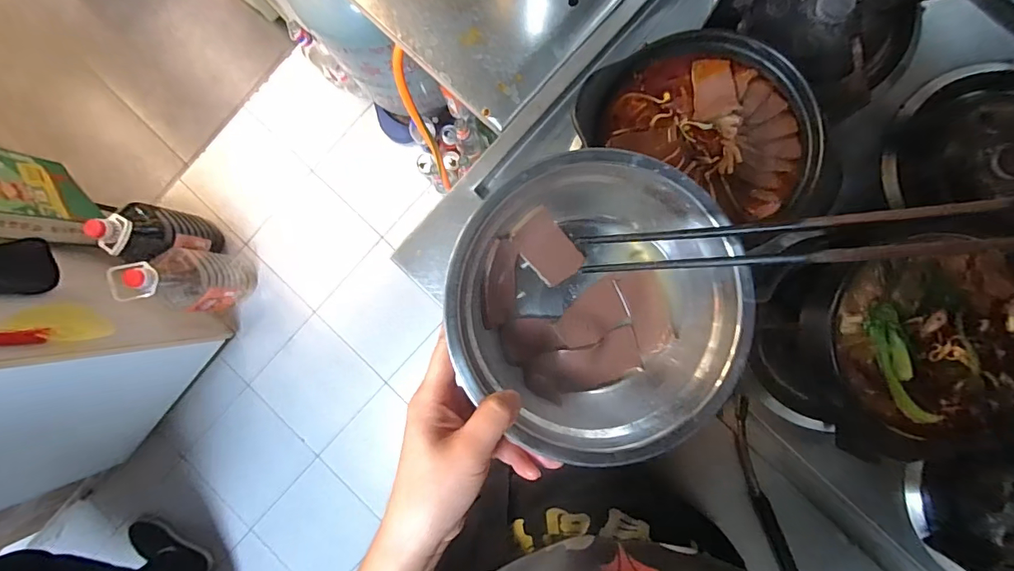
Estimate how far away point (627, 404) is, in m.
0.276
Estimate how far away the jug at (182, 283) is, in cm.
119.9
